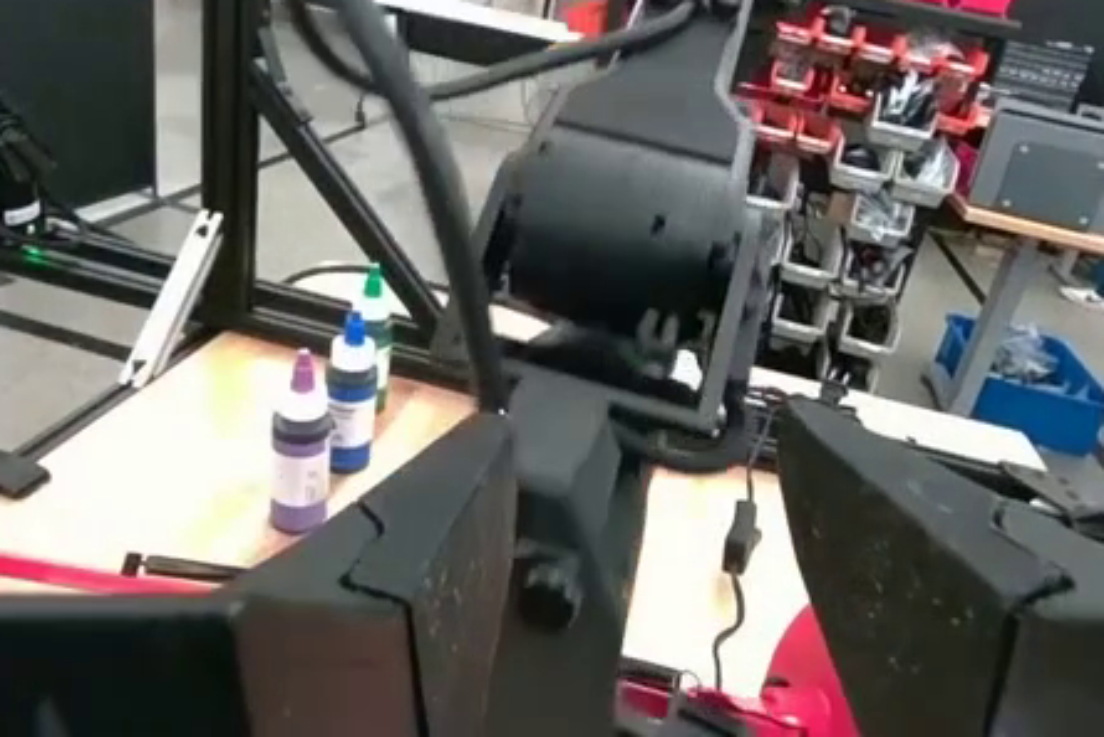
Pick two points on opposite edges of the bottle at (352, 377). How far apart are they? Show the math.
Real size ≈ 11.5 cm
Endpoints: (352, 313), (352, 472)
Apparent size = 472 - 313 = 159 px
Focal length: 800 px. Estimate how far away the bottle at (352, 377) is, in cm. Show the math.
Depth = focal length × real size / apparent size = 800 × 11.5 / 159 = 57.9 cm
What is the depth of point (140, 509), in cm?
49.4
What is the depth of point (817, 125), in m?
2.28
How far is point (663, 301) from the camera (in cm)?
21.7
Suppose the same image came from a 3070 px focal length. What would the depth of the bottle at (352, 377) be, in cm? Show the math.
Depth = focal length × real size / apparent size = 3070 × 11.5 / 159 = 222.0 cm
